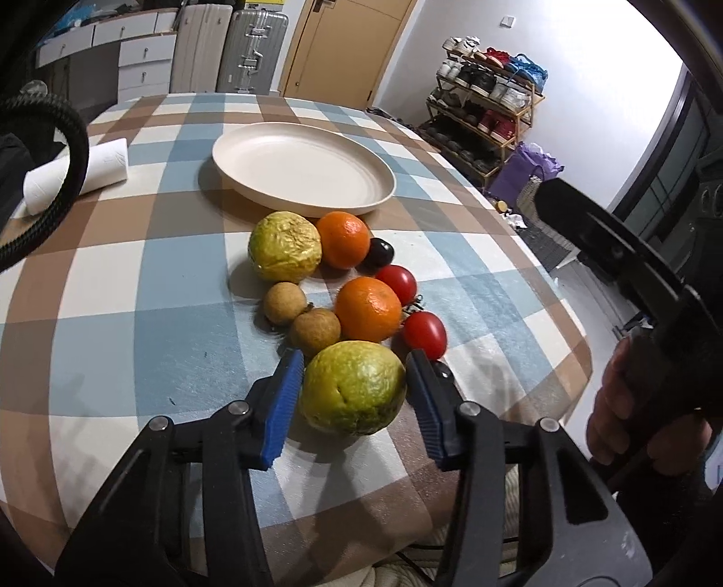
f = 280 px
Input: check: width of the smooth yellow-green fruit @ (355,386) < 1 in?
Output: No
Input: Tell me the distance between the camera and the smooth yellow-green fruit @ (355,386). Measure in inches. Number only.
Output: 4.0
